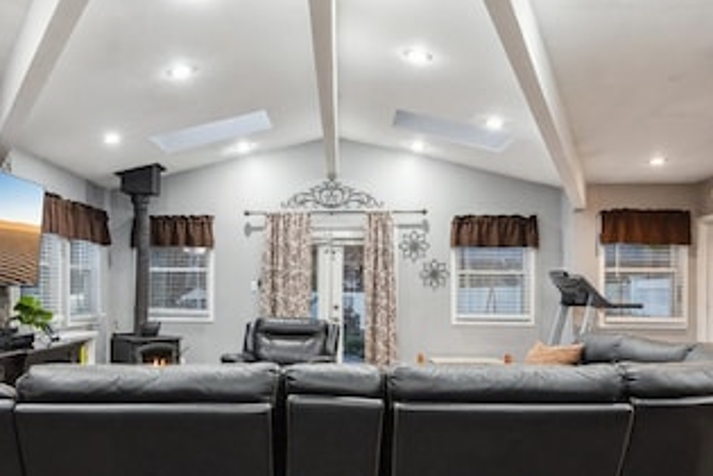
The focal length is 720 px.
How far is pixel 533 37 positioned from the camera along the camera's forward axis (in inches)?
163

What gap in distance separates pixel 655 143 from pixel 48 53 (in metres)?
5.05

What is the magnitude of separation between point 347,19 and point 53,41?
1928 mm

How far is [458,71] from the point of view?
543 centimetres

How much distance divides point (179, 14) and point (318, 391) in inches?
111

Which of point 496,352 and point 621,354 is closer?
point 621,354

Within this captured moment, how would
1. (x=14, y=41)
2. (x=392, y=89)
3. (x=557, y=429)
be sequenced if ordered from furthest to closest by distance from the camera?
1. (x=392, y=89)
2. (x=14, y=41)
3. (x=557, y=429)

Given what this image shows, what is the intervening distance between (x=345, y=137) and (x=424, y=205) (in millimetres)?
1185

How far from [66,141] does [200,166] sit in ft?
7.54

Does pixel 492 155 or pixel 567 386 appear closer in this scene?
pixel 567 386

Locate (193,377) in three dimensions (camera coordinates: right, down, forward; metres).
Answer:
(-0.54, 0.46, 2.30)

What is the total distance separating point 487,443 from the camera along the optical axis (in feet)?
7.63

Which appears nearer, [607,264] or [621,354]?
[621,354]

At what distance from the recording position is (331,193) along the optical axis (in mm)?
8325

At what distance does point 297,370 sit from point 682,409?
129 centimetres

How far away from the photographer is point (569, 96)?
5.55 m

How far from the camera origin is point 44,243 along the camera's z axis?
6530mm

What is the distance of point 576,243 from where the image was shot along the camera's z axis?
312 inches

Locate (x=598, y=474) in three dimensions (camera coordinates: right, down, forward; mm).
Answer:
(795, 785, 2387)

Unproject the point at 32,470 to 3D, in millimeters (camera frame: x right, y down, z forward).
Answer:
(-1069, 765, 2253)

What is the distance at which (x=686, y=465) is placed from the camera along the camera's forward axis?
2.48m

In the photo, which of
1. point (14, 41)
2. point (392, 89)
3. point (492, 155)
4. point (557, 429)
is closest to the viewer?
point (557, 429)

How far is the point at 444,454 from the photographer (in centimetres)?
233
